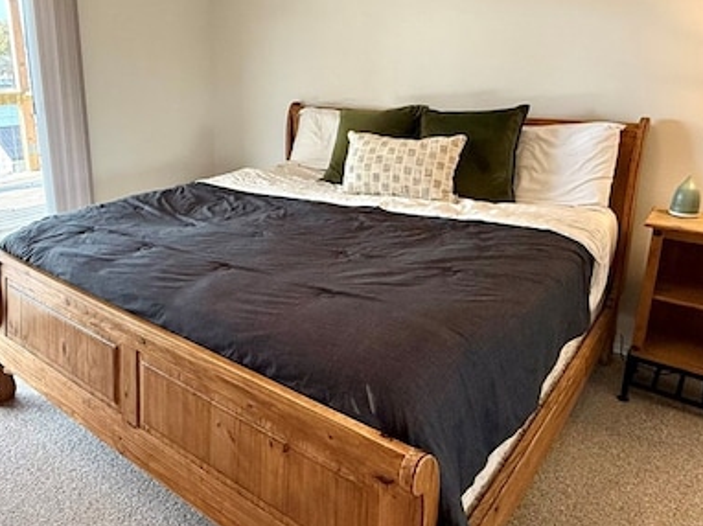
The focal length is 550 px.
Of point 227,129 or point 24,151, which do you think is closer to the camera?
point 24,151

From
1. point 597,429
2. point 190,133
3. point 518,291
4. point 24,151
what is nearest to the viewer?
point 518,291

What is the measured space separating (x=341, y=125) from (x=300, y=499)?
2099mm

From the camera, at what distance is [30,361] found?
1.99 meters

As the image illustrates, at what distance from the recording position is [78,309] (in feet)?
5.61

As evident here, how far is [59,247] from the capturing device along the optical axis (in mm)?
1857

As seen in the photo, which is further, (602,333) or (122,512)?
(602,333)

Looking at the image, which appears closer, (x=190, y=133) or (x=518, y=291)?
(x=518, y=291)

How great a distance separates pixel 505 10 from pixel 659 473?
2065 mm

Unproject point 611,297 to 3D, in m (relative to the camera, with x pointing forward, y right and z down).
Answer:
(2.69, 1.13, 0.13)

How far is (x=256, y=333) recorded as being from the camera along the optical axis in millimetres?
1371

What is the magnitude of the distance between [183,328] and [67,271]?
582 millimetres

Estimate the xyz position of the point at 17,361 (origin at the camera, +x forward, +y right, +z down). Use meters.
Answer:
(2.05, -1.31, 0.39)

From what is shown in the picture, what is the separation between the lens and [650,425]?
2420 mm

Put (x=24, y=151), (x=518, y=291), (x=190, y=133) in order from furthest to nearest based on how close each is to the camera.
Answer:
(x=190, y=133), (x=24, y=151), (x=518, y=291)

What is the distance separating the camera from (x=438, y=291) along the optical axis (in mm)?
1561

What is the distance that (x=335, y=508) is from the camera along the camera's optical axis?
1293 mm

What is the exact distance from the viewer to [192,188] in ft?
8.75

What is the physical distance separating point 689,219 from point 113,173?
304cm

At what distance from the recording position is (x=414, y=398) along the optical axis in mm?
1174

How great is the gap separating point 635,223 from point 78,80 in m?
3.03

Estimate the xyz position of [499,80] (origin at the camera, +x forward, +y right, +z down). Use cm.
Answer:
(288, 74, -94)

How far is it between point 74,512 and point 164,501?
283 millimetres
